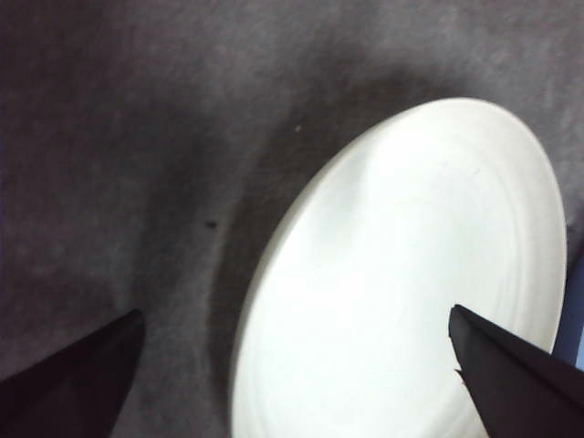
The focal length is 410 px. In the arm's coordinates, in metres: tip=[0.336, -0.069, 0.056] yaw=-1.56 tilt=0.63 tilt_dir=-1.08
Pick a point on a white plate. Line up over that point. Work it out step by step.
White plate: pixel (401, 300)
Going straight down, the gripper lands at: (255, 296)
Offset right in the image ≈ 0.082 m
Offset up in the image ≈ -0.016 m
Image right, in the arm's axes = (cos(yaw), sin(yaw)) = (cos(-1.56), sin(-1.56)) = (0.011, -1.000)
Image up, in the arm's axes = (-sin(yaw), cos(yaw)) = (1.000, 0.011)
Move = offset right × image right + offset up × image up = 0.082 × (0.011, -1.000) + (-0.016) × (1.000, 0.011) = (-0.015, -0.082) m
Target = tip + move = (0.336, -0.069) + (-0.015, -0.082) = (0.321, -0.151) m
Length of the move = √((-0.015)² + (-0.082)²) = 0.083 m
Lined up before the move (within 0.02 m)? 0.083 ≥ 0.02, so no
